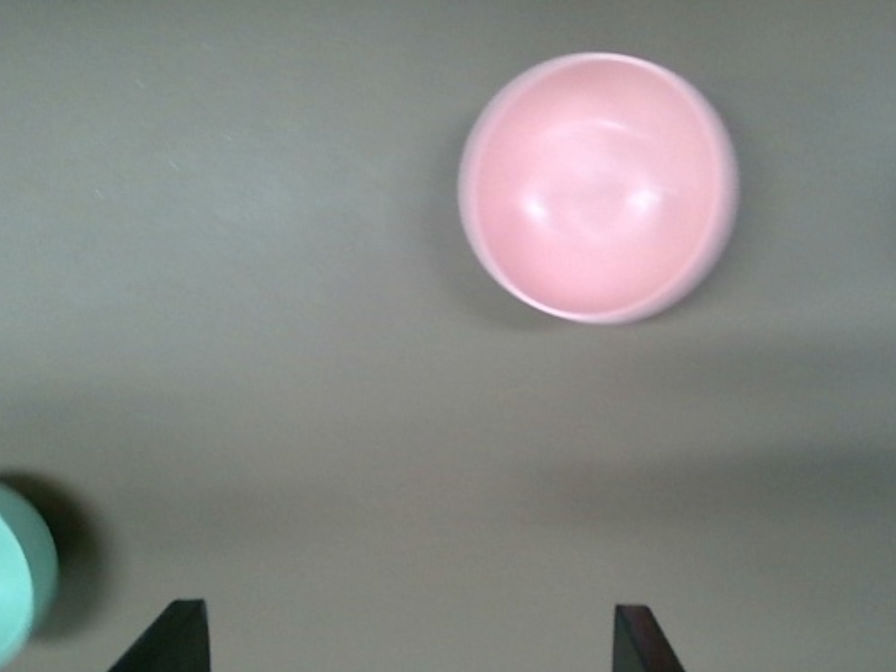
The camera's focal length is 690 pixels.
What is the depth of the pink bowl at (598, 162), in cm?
36.0
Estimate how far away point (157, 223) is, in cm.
44.7
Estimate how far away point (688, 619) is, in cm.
43.9
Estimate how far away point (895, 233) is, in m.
0.39
